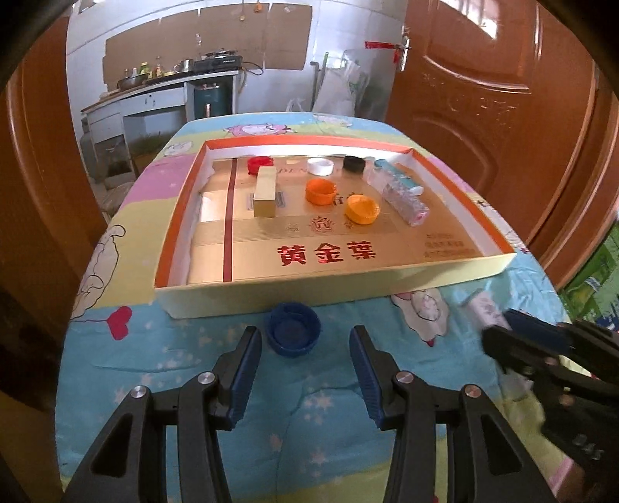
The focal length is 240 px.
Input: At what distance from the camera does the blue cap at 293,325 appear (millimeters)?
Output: 133 millimeters
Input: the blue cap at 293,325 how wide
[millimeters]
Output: 30 millimeters
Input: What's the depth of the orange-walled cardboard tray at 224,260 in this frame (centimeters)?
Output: 16.4 centimeters
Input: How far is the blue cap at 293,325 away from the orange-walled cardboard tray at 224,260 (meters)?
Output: 0.071 meters
